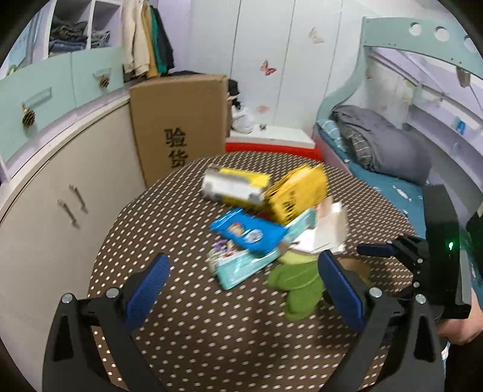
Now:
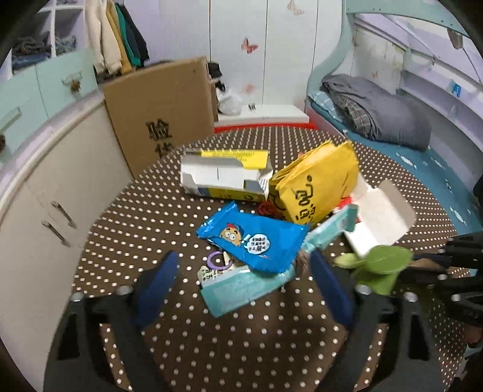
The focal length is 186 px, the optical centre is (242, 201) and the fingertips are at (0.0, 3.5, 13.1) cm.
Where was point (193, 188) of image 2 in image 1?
[210, 195]
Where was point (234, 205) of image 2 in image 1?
[240, 209]
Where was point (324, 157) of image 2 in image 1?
[303, 177]
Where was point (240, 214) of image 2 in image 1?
[244, 216]
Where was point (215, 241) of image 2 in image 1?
[223, 233]
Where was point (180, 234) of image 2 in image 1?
[196, 227]
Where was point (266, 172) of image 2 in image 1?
[265, 190]
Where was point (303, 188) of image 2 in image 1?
[288, 199]
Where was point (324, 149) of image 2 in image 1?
[303, 170]
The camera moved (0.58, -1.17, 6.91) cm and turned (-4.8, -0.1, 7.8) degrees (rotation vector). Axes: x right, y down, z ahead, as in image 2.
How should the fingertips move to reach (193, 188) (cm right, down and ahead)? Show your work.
In image 1: (210, 195)
Lens distortion: too large to triangulate
Depth ≈ 19.9 cm
Right of the camera ≈ -5.4 cm
Down from the camera ≈ -1.4 cm
From the fingertips = (right, down, depth) - fingertips = (-5.4, -1.4, 19.9) - (0.0, 3.5, 13.1) = (-5.4, -4.9, 6.8) cm
Between the fingers? no
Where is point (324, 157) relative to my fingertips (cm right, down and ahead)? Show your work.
In image 1: (303, 177)
Lens distortion: too large to triangulate
Depth ≈ 13.8 cm
Right of the camera ≈ 6.7 cm
Down from the camera ≈ -3.6 cm
From the fingertips = (right, down, depth) - fingertips = (6.7, -3.6, 13.8) - (0.0, 3.5, 13.1) = (6.7, -7.1, 0.7) cm
Between the fingers? no
